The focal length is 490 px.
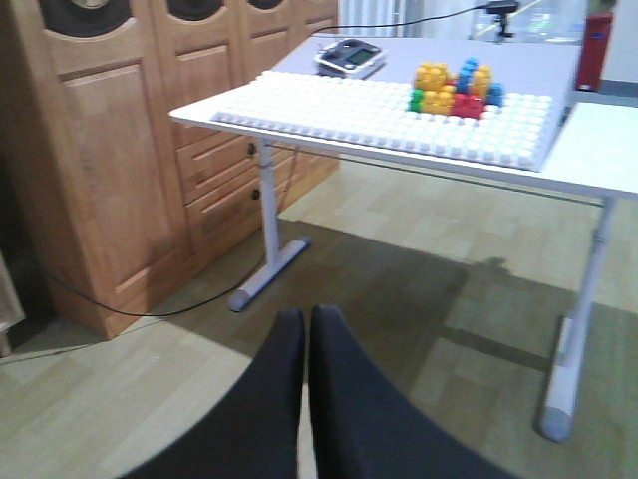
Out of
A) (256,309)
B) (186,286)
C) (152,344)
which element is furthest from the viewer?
(186,286)

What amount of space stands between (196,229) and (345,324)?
5.522ft

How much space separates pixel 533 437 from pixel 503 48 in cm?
95.3

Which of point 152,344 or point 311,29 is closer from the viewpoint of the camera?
point 152,344

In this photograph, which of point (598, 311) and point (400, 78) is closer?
point (400, 78)

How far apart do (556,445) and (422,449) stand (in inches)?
51.82

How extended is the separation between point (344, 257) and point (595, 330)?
0.84 metres

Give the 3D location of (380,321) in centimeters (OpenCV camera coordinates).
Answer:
(23.0, 32.1, 154.4)

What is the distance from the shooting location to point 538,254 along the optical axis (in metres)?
1.86

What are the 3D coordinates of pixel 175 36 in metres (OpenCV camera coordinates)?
(-0.388, -0.542, 1.465)

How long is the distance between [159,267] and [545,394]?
1185mm

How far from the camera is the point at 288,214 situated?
7.281 feet

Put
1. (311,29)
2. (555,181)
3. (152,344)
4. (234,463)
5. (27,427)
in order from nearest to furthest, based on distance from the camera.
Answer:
(234,463)
(555,181)
(27,427)
(152,344)
(311,29)

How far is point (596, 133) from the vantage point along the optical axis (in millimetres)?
1065

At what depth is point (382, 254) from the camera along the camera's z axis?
188.5 centimetres

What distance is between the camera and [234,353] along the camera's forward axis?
4.704 feet

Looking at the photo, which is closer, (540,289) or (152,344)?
(152,344)

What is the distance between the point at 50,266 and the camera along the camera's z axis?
4.867ft

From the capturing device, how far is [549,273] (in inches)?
68.82

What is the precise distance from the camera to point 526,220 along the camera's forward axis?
209.4 centimetres

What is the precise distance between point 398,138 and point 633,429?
902 mm

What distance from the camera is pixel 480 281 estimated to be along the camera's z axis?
5.635 ft

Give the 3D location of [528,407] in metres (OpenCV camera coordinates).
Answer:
(0.556, 0.471, 1.242)
